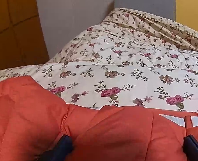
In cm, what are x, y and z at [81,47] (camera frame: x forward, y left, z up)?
(46.9, 6.5, 11.5)

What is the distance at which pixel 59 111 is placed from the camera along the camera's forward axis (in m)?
0.123

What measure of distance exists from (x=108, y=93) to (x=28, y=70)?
25.9 centimetres

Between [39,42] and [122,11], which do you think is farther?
[39,42]

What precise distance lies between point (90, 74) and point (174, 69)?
175 mm

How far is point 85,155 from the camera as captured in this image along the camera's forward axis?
8.4 centimetres

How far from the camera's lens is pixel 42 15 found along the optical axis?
1336 mm

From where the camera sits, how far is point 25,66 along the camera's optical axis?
0.384 metres

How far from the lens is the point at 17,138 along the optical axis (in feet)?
0.304

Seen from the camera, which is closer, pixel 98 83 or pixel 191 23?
pixel 98 83

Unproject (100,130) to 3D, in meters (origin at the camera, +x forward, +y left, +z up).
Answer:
(0.097, 0.000, -0.037)

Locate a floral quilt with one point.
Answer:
[128,62]

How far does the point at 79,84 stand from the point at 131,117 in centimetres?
16.1

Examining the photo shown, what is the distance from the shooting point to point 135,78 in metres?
0.236

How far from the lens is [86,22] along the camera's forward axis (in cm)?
122.9

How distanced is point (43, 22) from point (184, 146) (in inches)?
65.51

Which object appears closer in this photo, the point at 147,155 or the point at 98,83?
the point at 147,155

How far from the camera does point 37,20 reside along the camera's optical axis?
52.13 inches
